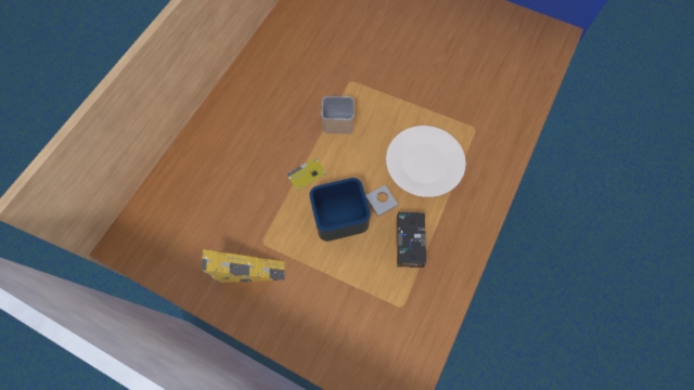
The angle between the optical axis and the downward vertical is 22°.
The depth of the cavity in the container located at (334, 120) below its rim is 6.9 centimetres.
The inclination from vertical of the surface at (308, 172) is 90°.
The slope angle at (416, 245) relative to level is 0°.
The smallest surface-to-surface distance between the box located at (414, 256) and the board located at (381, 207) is 2.3 centimetres.
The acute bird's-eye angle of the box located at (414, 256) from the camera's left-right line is 88°.
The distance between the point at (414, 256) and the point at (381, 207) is 14.9 centimetres.
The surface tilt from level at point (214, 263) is 42°.
